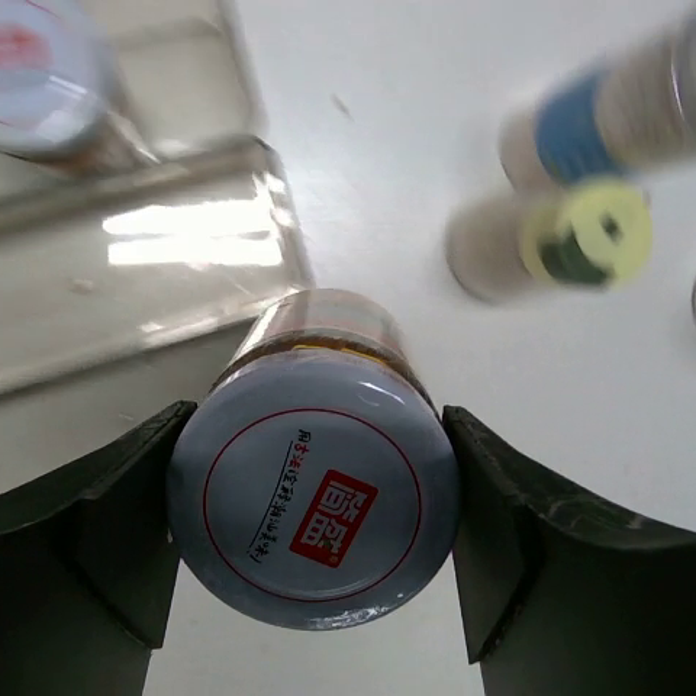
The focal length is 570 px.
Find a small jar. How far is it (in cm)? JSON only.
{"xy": [309, 480], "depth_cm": 10.9}
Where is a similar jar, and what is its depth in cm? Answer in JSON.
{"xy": [19, 65], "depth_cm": 20.3}
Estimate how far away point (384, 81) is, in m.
0.325
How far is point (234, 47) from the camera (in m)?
0.307
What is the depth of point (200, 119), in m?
0.309
